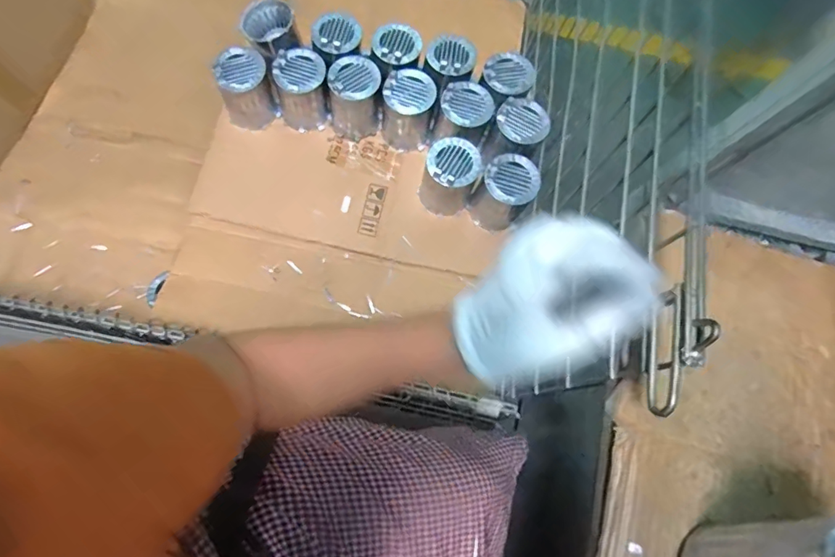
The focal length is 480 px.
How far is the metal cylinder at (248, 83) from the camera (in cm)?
86.7
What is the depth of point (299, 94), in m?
0.830
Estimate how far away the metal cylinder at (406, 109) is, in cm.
85.8
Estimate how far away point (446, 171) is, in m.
0.780
